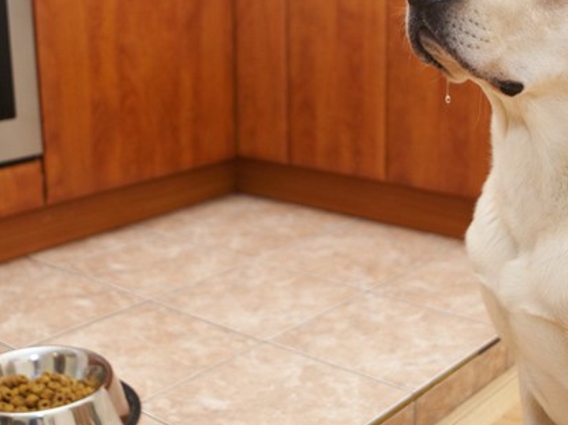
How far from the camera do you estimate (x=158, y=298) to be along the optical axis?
2582 mm

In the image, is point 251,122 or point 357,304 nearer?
point 357,304

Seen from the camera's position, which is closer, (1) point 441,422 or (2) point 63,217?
(1) point 441,422

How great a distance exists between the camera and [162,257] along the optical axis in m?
2.91

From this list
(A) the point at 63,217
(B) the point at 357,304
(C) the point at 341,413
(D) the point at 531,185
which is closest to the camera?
(D) the point at 531,185

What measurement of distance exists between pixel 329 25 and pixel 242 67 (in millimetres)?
409

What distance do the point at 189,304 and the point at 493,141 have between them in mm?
1269

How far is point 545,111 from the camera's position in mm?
1319

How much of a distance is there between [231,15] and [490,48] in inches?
85.9

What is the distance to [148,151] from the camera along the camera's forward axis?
3155 mm

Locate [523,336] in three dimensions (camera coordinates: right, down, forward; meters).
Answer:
(0.34, 0.18, 1.40)

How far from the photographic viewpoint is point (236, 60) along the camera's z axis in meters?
3.41

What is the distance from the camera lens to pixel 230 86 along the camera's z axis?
11.2ft

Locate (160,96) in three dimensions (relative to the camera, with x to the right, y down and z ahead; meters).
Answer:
(-0.40, -0.37, 3.16)

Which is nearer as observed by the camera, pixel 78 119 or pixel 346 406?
pixel 346 406

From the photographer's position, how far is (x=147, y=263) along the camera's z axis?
287cm

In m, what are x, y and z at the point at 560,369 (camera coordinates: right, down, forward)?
(0.39, 0.22, 1.38)

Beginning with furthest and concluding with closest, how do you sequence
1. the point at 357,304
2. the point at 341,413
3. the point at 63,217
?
the point at 63,217 > the point at 357,304 > the point at 341,413

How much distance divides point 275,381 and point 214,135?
1430mm

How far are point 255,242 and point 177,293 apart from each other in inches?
18.8

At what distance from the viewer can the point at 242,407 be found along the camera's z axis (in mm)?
2007

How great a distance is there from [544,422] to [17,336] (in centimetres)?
130

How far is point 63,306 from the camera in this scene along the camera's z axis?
8.31ft
